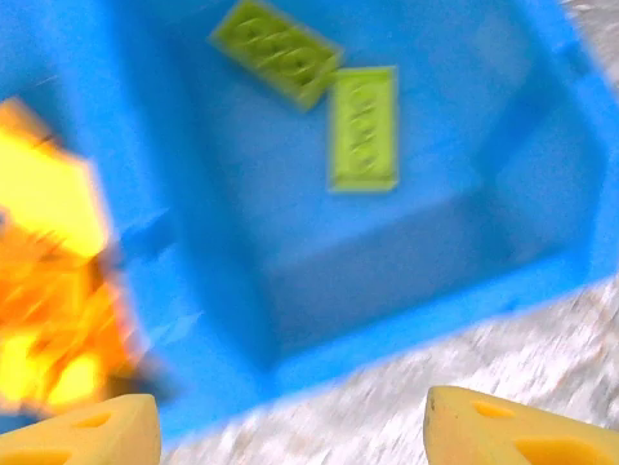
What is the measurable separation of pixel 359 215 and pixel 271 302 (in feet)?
0.212

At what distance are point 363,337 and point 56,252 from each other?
0.508 ft

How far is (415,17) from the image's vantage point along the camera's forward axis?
257 millimetres

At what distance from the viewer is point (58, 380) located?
237 millimetres

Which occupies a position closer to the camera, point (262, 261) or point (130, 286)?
point (130, 286)

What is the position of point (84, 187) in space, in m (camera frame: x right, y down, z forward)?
(-0.099, -0.020, 0.216)

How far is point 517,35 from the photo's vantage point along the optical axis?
0.169 m

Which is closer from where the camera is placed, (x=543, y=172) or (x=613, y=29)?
(x=543, y=172)

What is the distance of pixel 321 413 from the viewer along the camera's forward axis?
0.253 metres

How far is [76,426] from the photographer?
0.246 ft

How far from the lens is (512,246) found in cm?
25.0

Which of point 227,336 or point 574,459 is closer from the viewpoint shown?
point 574,459

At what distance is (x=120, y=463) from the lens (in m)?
0.074

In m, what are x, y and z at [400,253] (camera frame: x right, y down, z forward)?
(0.046, 0.011, 0.260)

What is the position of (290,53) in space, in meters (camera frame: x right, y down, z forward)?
(-0.010, -0.094, 0.264)

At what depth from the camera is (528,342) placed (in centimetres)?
24.7

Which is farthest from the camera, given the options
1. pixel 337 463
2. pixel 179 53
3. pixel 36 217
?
pixel 179 53

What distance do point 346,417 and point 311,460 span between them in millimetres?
27

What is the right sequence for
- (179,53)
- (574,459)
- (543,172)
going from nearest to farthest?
1. (574,459)
2. (543,172)
3. (179,53)

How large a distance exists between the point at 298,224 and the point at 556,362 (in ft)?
0.465

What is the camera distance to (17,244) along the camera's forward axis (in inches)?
9.78

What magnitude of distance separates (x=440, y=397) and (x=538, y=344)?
184 mm

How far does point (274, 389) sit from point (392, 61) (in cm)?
18.3
